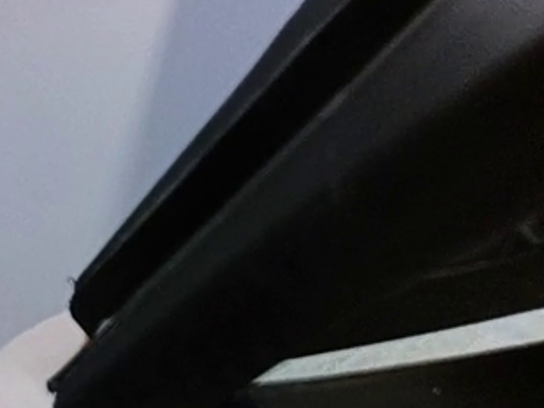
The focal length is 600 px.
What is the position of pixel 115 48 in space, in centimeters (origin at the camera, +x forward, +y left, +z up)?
(64.4, 17.2, 17.7)

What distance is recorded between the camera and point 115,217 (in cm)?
64.4

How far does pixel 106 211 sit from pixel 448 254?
626mm

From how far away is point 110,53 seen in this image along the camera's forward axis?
639mm

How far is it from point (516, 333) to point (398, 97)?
68.6 cm

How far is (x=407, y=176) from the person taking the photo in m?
0.04

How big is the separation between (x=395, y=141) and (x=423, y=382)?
0.03 metres

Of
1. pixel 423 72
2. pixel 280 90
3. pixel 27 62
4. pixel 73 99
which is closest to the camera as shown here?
pixel 423 72

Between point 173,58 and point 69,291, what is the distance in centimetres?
30.0

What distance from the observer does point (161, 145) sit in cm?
68.7

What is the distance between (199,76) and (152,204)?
0.69m

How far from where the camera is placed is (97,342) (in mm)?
52

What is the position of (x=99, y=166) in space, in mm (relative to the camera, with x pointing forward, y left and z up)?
(629, 185, 42)

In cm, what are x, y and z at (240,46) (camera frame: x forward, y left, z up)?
(77.4, 3.8, 20.7)

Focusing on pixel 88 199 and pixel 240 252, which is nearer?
pixel 240 252

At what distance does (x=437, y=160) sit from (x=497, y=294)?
0.05 meters

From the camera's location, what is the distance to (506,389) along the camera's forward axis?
0.06 metres

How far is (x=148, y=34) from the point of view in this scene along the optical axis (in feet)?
2.22

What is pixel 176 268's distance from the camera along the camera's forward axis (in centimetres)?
4.8

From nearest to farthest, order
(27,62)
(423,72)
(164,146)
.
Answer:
(423,72) → (27,62) → (164,146)

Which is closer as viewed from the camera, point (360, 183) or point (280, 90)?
point (360, 183)

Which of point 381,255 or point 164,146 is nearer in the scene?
point 381,255

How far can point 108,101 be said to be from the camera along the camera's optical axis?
63.8 centimetres
